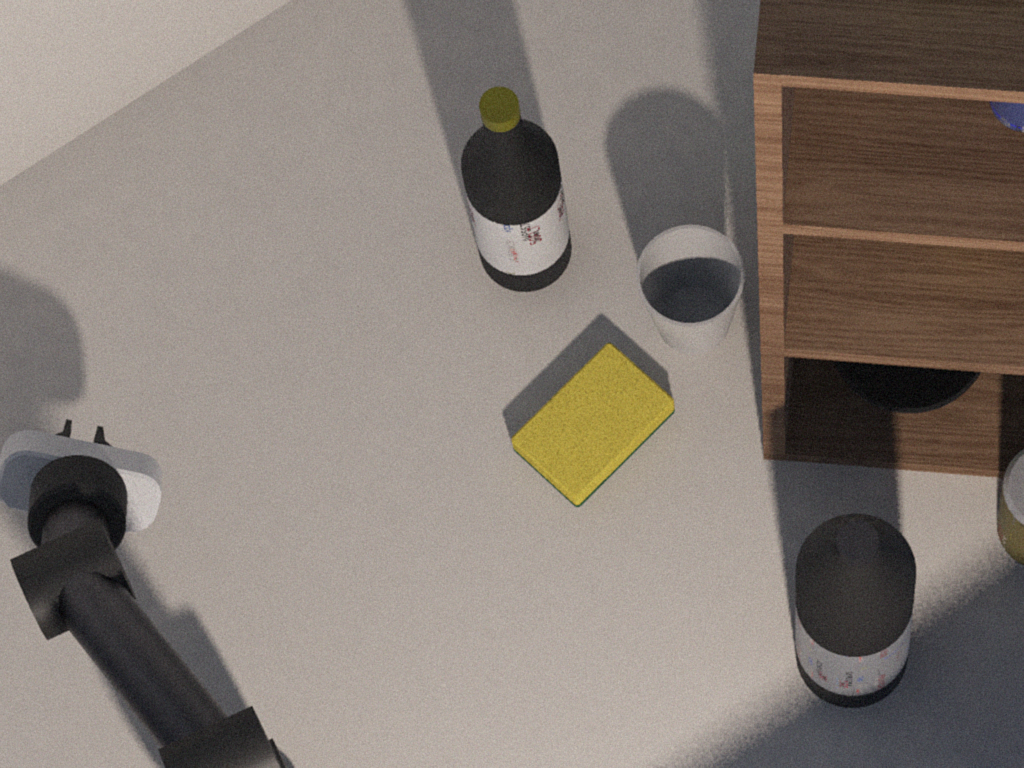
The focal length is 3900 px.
(1) In this picture, how far from the camera is the bottle at pixel (x=854, y=609)?
A. 2.81 meters
B. 4.40 meters
C. 1.80 meters
Solution: A.
(2) Guess how far the cup at pixel (x=691, y=286) is from the lens.
A. 3.16 meters
B. 5.89 meters
C. 10.95 meters
Solution: A.
(3) What's the distance to the point at (x=939, y=654) from the camera position?
A. 3.05 meters
B. 5.79 meters
Solution: A.
(4) Find the distance between the sponge at pixel (x=593, y=424) and the camera.
A. 3.11 meters
B. 13.68 meters
C. 6.52 meters
Solution: A.
(5) How much distance separates the camera from the point at (x=641, y=197)?
A. 6.31 meters
B. 12.45 meters
C. 3.20 meters
Solution: C.
(6) I'd like to know the distance between the cup at pixel (x=691, y=286) and the point at (x=939, y=654).
A. 0.54 meters
B. 0.36 meters
Solution: B.
